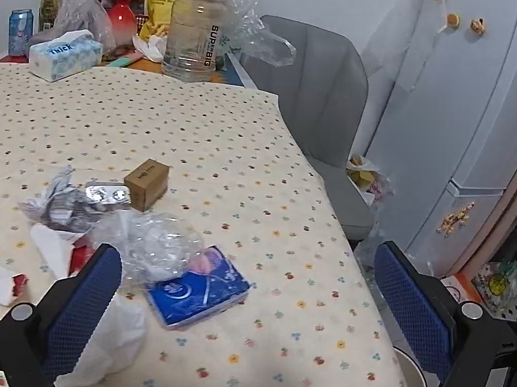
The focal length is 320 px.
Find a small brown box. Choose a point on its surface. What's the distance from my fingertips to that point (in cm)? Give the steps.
Where the fingertips would meet: at (245, 239), depth ≈ 13.1 cm
Small brown box: at (147, 183), depth ≈ 29.0 cm
Forward = object depth - fingertip depth = 29.0 - 13.1 = 15.9 cm
Right of the fingertips ≈ -9.3 cm
Down from the fingertips ≈ -1.0 cm
Distance = √(forward² + right² + down²) = √(15.9² + (-9.3)² + (-1.0)²) = 18.4 cm
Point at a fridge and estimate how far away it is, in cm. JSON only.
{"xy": [459, 123], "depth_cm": 93.5}
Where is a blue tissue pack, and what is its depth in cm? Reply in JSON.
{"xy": [213, 286], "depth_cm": 22.4}
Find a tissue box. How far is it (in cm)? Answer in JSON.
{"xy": [72, 53], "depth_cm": 52.1}
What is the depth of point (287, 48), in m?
0.721
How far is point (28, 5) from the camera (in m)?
0.848
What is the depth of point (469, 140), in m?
0.892
